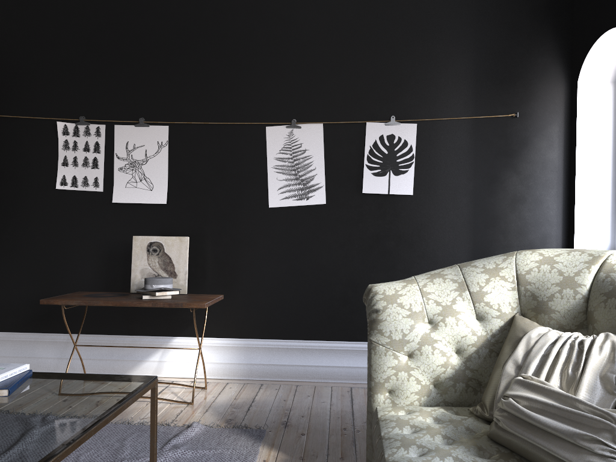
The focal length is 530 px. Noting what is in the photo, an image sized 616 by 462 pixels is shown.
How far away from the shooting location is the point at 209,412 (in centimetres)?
352

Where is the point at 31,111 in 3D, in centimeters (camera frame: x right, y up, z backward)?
(-231, 109, -446)

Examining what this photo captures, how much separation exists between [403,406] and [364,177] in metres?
2.31

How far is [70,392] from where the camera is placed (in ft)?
6.64

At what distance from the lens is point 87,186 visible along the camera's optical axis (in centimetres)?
443

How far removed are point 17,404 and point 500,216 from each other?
3561mm

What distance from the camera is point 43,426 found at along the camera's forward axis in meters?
1.67

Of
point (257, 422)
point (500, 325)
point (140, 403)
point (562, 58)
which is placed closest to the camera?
point (500, 325)

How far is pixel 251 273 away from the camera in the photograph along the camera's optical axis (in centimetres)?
436

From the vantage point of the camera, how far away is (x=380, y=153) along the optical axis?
168 inches

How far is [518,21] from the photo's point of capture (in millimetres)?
4212

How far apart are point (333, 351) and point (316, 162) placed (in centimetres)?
154

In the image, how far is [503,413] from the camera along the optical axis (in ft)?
6.06

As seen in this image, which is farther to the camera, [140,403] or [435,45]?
[435,45]

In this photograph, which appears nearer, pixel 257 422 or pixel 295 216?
pixel 257 422

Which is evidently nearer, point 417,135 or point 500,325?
point 500,325

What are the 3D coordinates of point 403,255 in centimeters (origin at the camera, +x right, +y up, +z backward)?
(77, -11, -429)

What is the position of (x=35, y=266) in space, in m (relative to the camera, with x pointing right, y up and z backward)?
(-2.28, -0.21, -4.47)

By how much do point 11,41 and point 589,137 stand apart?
15.5ft

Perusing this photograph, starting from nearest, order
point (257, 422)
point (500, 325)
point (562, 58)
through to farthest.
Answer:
point (500, 325) → point (257, 422) → point (562, 58)

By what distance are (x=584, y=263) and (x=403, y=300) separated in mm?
784

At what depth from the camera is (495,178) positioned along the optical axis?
4234 millimetres

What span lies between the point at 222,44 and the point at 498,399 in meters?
3.50
